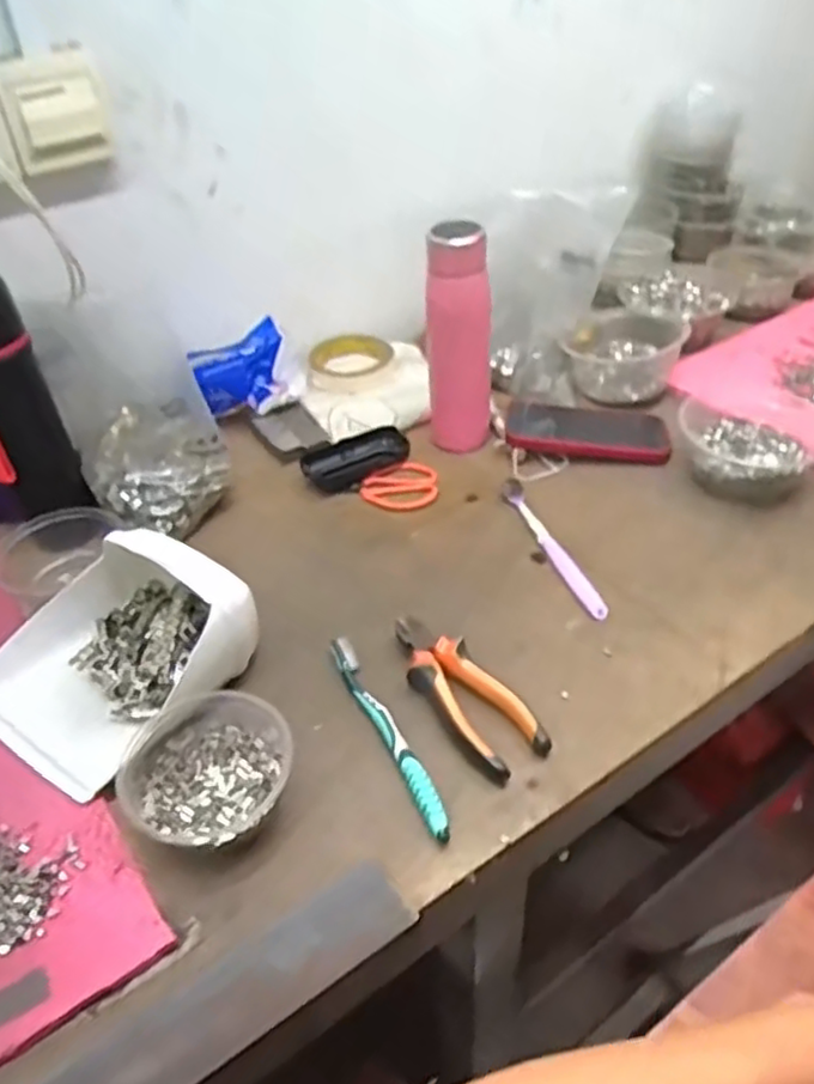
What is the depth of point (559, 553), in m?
0.702
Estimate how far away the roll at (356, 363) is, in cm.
90.1
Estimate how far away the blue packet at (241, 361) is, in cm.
81.9
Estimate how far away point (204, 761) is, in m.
0.505
